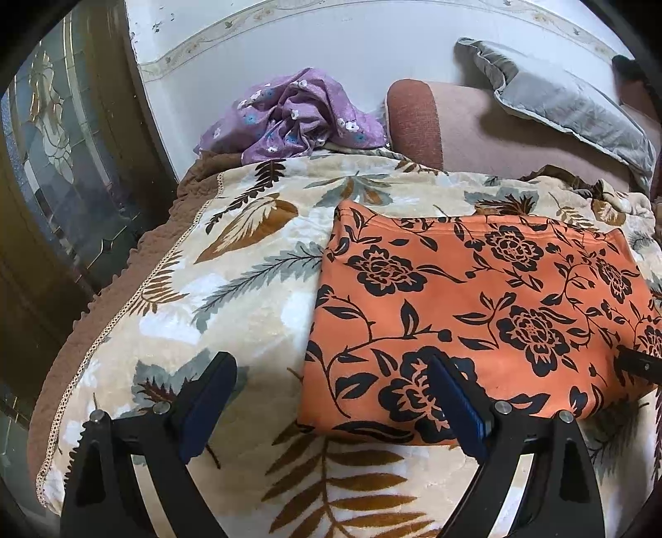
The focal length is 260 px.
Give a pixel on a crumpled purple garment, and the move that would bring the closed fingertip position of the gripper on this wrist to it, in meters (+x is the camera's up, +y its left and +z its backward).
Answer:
(294, 116), offset (0.343, 0.065, -0.259)

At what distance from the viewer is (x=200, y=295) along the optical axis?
279mm

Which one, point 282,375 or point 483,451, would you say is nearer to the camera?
point 483,451

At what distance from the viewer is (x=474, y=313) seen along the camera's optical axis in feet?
0.59

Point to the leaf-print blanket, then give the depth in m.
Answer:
[232,290], 0.273 m

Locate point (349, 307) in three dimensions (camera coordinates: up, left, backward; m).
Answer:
(-0.019, -0.016, -0.201)

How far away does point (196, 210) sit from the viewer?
0.44 m

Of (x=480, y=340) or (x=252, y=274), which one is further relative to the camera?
(x=252, y=274)

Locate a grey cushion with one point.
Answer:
(567, 99)

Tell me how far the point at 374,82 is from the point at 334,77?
0.12 meters

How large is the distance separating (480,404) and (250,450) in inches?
6.14

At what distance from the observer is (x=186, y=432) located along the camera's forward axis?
60 millimetres

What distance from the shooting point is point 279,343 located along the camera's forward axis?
0.21 meters

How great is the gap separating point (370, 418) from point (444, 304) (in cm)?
11.0

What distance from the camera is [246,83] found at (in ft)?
1.96

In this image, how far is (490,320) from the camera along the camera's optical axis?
0.17m

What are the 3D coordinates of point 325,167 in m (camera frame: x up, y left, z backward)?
(0.215, 0.008, -0.435)

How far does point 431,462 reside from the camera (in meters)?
0.13

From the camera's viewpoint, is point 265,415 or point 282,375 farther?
point 282,375

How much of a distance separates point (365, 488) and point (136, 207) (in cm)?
97.7
